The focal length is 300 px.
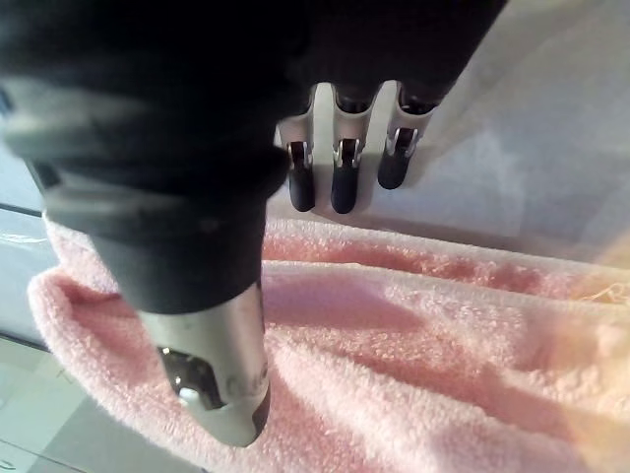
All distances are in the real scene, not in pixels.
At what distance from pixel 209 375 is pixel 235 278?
2.6cm

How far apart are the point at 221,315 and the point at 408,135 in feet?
0.327

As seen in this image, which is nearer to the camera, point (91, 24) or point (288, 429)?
point (91, 24)

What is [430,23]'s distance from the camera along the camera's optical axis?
0.143ft

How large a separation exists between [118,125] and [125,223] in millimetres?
15

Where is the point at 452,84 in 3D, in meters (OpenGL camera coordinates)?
(0.036, 0.040, -0.073)

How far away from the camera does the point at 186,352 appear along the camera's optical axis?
0.065m

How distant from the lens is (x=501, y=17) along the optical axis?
0.328 feet

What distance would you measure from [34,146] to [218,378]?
0.185 ft

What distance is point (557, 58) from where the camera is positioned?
103 millimetres

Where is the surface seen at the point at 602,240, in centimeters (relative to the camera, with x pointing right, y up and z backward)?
(13.0, 0.2, -12.9)

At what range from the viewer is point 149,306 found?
5.8 centimetres

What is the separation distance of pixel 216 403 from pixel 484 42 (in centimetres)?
14.4

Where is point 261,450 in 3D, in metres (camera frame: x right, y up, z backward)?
(-0.017, -0.076, -0.110)

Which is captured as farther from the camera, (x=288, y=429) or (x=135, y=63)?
(x=288, y=429)

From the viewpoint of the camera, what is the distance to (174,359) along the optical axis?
0.065 metres

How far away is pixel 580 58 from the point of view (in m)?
0.101

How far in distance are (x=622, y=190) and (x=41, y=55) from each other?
0.600 ft

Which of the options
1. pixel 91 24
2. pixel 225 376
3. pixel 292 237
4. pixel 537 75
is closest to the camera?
pixel 91 24

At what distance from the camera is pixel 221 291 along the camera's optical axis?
2.36 inches

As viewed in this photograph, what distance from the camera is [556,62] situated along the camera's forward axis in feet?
0.338

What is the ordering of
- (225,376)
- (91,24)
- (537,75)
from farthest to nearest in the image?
(537,75)
(225,376)
(91,24)

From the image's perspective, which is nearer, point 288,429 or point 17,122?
point 17,122
